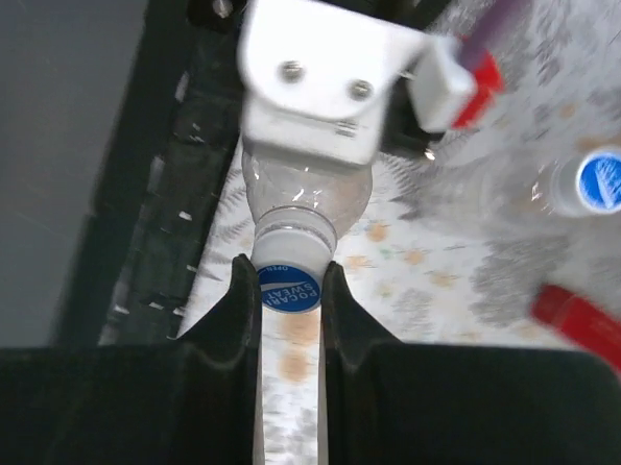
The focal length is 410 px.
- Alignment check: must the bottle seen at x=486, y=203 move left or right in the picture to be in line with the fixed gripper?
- Left
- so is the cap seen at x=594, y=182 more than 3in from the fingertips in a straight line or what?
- Yep
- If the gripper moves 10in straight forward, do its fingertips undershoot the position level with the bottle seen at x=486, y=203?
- Nope
